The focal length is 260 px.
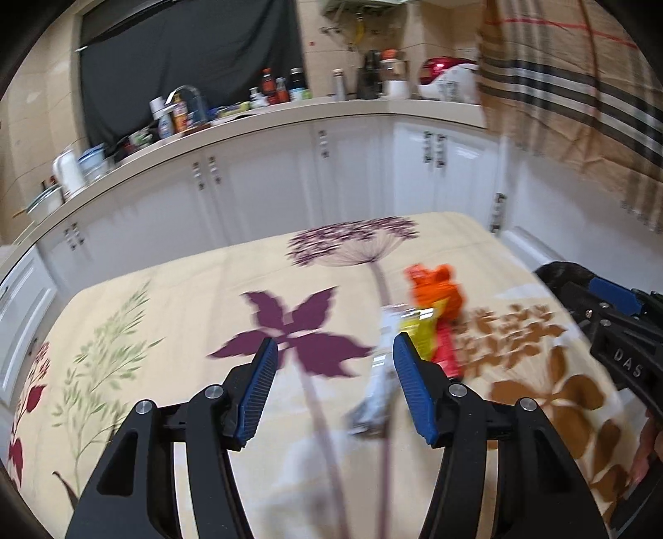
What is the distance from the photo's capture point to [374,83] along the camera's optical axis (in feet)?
3.41

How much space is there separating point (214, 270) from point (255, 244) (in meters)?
0.07

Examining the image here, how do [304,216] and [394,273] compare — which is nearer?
[394,273]

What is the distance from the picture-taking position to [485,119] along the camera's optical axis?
39.8 cm

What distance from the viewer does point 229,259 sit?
0.32m

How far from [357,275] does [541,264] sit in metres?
0.53

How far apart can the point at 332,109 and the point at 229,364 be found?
0.96 metres

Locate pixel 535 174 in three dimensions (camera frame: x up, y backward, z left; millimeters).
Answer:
(240, -415, -465)

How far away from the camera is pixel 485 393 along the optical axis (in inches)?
5.69

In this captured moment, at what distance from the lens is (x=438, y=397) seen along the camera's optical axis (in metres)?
0.07

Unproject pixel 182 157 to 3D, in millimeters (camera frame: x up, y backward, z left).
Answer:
(462, -765, 582)

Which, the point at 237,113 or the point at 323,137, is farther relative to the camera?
the point at 237,113

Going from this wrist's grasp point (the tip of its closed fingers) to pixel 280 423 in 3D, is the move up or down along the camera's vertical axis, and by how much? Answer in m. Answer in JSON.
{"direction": "down", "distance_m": 0.064}

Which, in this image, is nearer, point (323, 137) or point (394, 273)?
point (394, 273)

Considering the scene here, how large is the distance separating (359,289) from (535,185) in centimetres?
53.3

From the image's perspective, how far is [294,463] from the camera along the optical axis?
127 millimetres

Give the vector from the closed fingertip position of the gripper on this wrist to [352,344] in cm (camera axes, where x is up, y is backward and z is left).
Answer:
(-1.8, -6.7, -1.4)

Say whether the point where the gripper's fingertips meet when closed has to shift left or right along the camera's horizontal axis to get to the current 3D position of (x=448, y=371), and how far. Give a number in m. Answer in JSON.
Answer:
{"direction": "right", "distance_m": 0.074}

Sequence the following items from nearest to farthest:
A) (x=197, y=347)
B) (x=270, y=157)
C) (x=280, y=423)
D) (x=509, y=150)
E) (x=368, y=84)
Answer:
(x=280, y=423), (x=197, y=347), (x=509, y=150), (x=270, y=157), (x=368, y=84)

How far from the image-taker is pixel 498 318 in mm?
192

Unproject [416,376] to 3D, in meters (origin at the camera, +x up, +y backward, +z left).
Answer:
(-0.036, -0.085, -0.030)

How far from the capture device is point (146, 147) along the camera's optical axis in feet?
3.44

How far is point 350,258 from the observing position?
0.28m

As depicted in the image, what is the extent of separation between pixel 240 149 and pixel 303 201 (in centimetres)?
35.1

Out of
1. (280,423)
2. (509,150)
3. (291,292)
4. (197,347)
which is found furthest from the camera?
(509,150)

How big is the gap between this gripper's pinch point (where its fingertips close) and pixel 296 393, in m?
0.07

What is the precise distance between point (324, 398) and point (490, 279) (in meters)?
0.20
